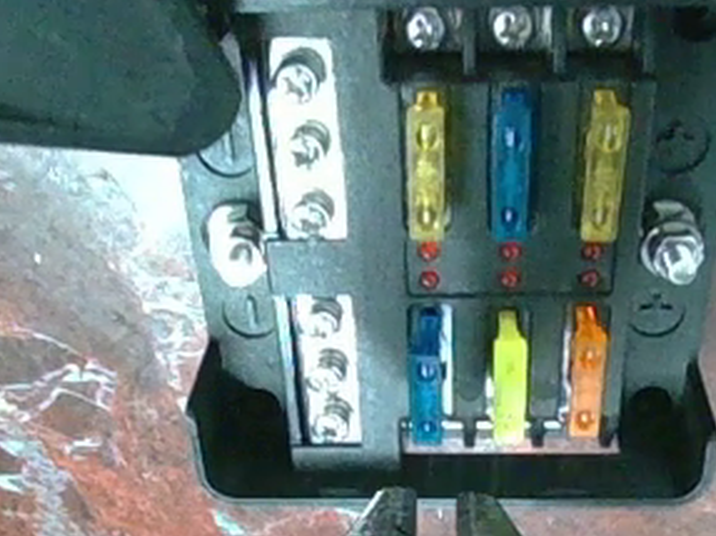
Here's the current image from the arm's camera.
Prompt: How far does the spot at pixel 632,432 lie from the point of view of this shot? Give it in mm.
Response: 169 mm.

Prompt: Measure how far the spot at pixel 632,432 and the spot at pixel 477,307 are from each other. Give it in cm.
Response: I'd say 4.0 cm.

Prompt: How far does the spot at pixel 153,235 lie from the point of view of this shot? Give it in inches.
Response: Around 7.2 in.

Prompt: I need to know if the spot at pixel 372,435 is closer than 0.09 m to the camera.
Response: Nope

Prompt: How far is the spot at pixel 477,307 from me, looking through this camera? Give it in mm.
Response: Depth: 155 mm.

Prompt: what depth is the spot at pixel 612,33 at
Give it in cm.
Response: Roughly 13.7 cm.

